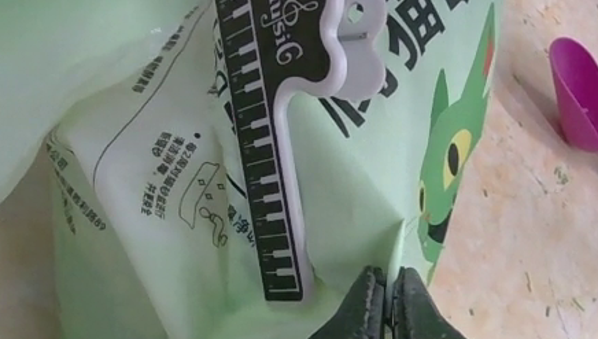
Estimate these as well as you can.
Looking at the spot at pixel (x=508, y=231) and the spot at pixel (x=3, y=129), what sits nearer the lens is the spot at pixel (x=3, y=129).
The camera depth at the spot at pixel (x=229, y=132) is 0.165 m.
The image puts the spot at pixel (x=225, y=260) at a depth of 0.168 m.
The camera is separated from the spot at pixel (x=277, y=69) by 0.149 m.
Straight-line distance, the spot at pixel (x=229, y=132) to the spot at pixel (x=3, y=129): 0.058 m.
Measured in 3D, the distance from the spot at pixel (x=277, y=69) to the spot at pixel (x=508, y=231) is 0.316 m.
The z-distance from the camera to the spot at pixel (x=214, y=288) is 0.166 m.
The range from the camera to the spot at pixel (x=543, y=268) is 0.420 m.
